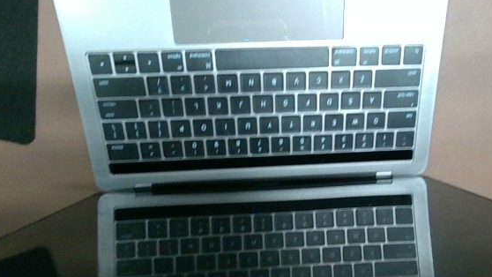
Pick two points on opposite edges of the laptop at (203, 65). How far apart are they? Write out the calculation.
Physical size ~ 30.2 cm
Opposite edges: (70, 65), (439, 65)
Size in pixels = 439 - 70 = 369 px
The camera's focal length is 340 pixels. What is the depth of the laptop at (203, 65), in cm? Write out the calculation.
Depth = focal length * physical size / size in pixels = 340 * 30.2 / 369 = 27.8 cm
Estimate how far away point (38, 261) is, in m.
0.177
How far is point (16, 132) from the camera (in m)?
0.287
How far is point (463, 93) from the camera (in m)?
0.304
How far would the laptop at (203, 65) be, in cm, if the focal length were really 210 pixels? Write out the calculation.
Depth = focal length * physical size / size in pixels = 210 * 30.2 / 369 = 17.2 cm
